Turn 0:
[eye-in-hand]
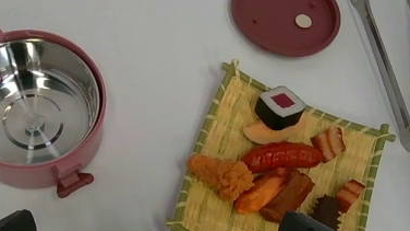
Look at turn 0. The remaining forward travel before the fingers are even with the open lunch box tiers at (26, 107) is 25.8 cm.
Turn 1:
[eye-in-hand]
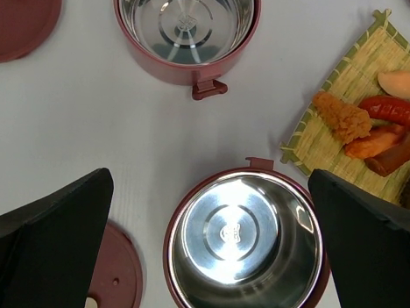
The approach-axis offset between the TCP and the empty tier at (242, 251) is 6.2 cm.
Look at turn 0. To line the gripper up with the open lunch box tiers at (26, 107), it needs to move 14.8 cm left.
